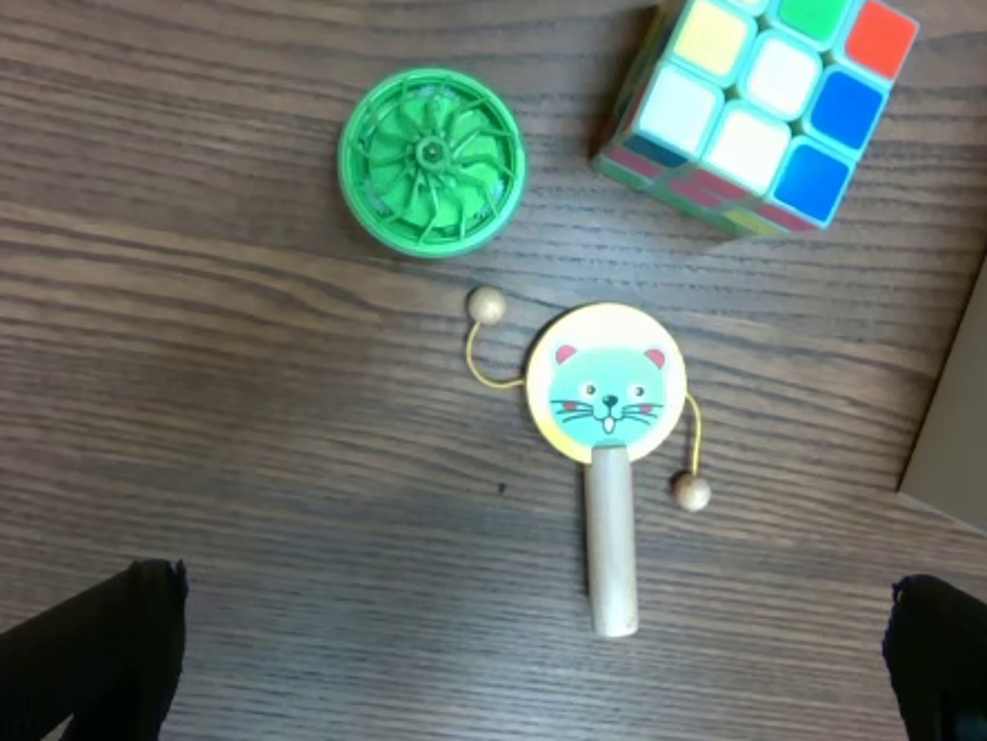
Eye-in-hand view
Operator: If a spotlight crossed the photo starting at the right edge, would it light the cube near (752, 96) before or after lighting the centre?
Robot: Before.
Operator: If the yellow disc and the green toy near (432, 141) exchange spots in this image, where does the green toy sit relative to the yellow disc, right or left?
Robot: Right.
Operator: If you tore the picture into two strips with a vertical tear separating the green toy from the cube near (752, 96), which strip would the green toy be on, the right or left strip?
Robot: Left.
